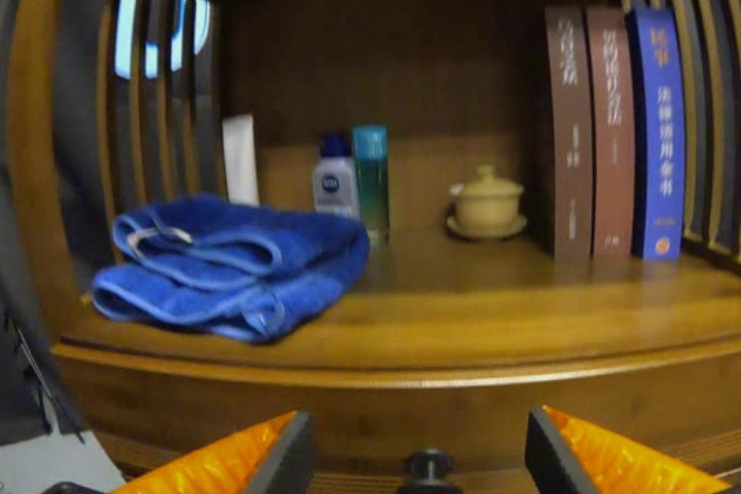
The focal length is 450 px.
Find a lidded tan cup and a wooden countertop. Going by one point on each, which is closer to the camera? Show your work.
Lidded tan cup: at (489, 203), depth ≈ 45.9 cm
Wooden countertop: at (522, 301), depth ≈ 31.3 cm
Comparison: 31.3 < 45.9
Closer: wooden countertop
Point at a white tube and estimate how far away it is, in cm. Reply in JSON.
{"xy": [240, 158], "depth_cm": 48.0}
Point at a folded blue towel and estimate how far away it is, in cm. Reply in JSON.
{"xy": [225, 266], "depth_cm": 28.9}
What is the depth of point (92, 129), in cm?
81.4
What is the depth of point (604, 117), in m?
0.37
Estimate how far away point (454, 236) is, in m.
0.50
